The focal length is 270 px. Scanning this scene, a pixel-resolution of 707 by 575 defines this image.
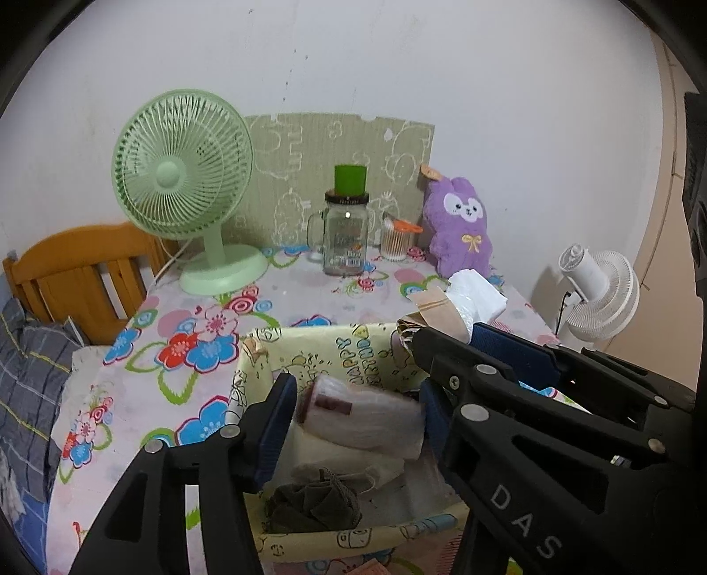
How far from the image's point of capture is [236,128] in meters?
0.256

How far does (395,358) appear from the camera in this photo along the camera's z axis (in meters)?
0.228

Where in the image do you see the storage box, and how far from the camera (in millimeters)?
[309,345], 206 millimeters

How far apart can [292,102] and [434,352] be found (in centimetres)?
52.1

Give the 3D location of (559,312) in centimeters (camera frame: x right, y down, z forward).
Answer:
(57.5, 0.8, 61.3)

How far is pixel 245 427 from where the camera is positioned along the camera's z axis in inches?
2.92

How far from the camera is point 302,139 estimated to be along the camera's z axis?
444mm

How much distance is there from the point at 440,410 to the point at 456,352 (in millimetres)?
28

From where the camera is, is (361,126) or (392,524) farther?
(361,126)

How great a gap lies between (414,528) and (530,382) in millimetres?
86

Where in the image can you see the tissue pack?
(363, 418)

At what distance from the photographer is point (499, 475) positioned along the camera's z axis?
0.133 ft

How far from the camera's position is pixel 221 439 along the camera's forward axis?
0.066 meters

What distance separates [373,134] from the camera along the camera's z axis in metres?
0.455

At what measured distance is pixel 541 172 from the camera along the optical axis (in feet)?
1.706

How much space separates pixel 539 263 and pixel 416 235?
0.441 meters

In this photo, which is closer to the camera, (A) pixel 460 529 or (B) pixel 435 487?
(A) pixel 460 529

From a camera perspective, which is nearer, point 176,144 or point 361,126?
point 176,144

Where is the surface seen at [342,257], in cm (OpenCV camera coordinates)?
(-2.2, -8.6, 44.8)
